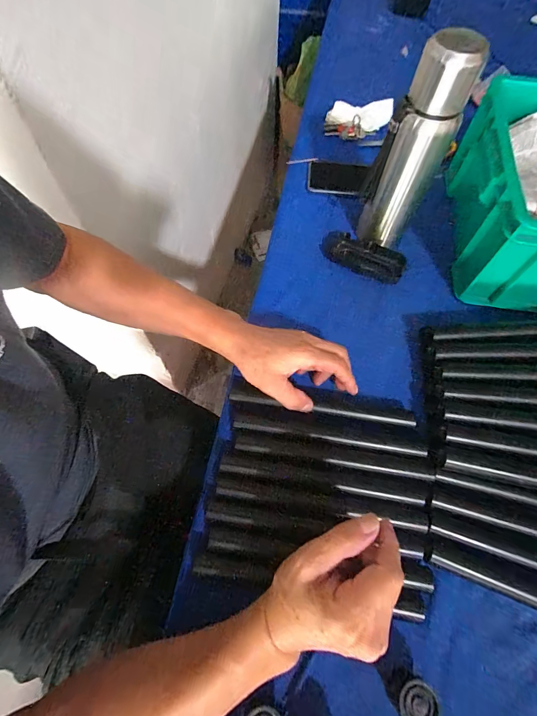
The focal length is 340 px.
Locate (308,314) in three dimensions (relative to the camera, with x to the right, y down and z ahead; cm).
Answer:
(5.7, -6.2, 49.5)

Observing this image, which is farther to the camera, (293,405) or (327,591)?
(293,405)

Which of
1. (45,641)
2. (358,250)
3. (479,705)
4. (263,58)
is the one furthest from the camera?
(263,58)

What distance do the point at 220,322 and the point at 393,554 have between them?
273 mm

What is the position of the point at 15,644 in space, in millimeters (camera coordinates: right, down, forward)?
(-276, 313, 359)

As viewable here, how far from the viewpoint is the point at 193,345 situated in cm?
117.7

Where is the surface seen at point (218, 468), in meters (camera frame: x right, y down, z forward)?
(-0.055, 0.122, 0.372)

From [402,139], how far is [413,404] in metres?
0.31

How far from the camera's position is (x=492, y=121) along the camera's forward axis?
47.9 centimetres

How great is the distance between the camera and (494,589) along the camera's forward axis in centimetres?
32.9

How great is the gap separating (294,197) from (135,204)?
0.29 metres

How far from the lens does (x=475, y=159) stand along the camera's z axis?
51.3 cm

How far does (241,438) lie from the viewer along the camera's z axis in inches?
15.29

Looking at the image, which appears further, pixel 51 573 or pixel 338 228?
pixel 338 228

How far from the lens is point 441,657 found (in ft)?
1.01

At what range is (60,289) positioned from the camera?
1.233ft

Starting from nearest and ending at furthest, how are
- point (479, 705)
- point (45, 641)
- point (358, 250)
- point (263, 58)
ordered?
point (479, 705), point (45, 641), point (358, 250), point (263, 58)

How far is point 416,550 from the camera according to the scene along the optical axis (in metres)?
0.34

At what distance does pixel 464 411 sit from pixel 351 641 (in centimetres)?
26.6

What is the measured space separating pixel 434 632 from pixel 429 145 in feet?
1.67

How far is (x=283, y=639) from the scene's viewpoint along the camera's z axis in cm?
25.8

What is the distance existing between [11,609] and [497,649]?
1.652 feet
